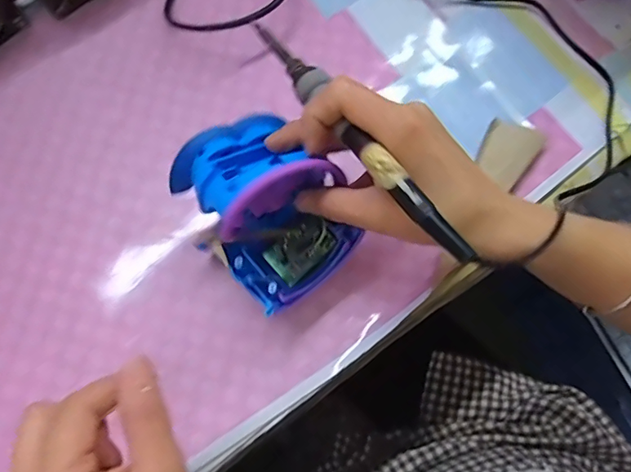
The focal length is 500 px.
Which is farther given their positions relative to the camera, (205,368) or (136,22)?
(136,22)

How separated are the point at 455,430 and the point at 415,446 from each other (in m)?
0.040

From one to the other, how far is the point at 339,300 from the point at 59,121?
0.860 feet

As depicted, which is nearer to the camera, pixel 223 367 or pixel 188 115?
pixel 223 367

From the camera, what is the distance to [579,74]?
16.07 inches

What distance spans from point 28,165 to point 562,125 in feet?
1.377

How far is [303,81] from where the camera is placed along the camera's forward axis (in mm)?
293

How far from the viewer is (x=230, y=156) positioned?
30.9 cm

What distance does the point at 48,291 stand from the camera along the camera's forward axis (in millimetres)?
361

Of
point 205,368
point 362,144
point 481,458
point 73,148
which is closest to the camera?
point 362,144

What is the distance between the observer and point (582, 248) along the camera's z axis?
0.943 ft

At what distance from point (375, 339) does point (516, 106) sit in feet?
0.718

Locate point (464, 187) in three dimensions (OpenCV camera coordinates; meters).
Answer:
(0.079, -0.026, 0.265)

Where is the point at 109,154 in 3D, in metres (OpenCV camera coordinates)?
(-0.160, -0.064, 0.392)

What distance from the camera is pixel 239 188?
10.77 inches

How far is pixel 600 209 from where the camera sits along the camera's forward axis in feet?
2.802

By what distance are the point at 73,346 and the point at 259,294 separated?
13.8 cm

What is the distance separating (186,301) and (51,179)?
14.5cm

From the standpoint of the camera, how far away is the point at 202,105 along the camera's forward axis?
0.401 m

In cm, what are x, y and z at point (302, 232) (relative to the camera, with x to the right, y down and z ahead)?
(-0.9, -0.2, 33.5)

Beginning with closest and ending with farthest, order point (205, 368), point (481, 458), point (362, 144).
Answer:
point (362, 144) < point (205, 368) < point (481, 458)

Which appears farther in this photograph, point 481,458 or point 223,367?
point 481,458

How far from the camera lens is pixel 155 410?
0.237 metres
